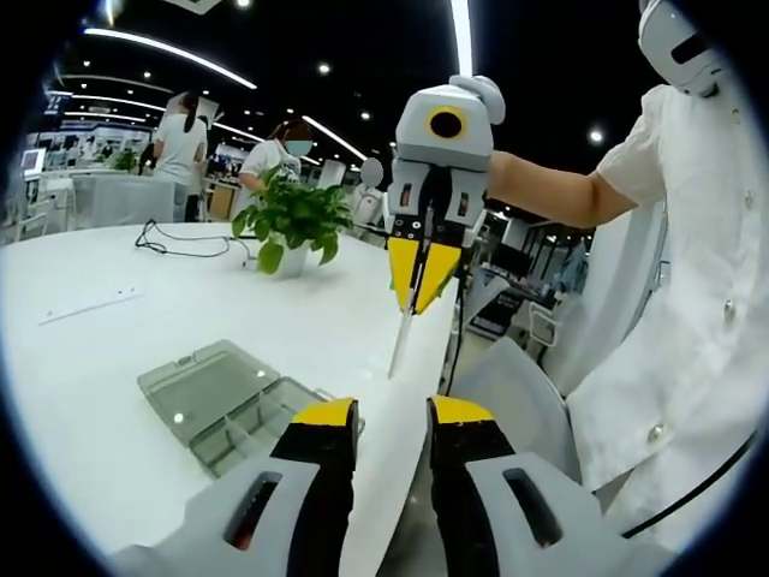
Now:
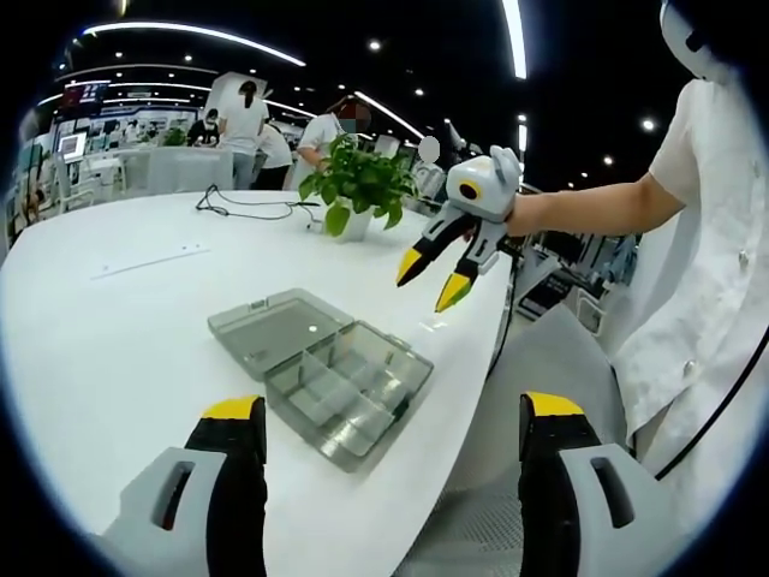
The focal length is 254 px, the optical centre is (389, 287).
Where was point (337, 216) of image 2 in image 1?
[270, 254]
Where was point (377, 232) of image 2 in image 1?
[314, 267]
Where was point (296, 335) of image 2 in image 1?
[222, 395]
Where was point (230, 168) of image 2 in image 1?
[171, 198]
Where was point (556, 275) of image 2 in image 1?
[506, 292]
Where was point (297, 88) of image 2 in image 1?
[247, 112]
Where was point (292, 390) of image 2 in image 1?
[218, 456]
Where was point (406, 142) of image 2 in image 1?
[352, 166]
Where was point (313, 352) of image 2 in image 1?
[236, 416]
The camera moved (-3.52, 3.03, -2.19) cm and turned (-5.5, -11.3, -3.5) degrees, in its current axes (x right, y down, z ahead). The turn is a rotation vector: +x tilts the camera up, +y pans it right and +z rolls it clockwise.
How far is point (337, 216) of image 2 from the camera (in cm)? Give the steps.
Same point in image 1: (270, 254)
Lens distortion: too large to triangulate
Estimated depth ≈ 66.7 cm
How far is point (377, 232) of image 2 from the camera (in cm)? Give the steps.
Same point in image 1: (314, 267)
Lens distortion: small
Corrected for the turn = (314, 267) rotated by (5.5, 11.3, 3.5) degrees = (368, 240)
Parallax in x = 368 − 377 = -9 px, too small to triangulate
Estimated depth ≈ 96.4 cm
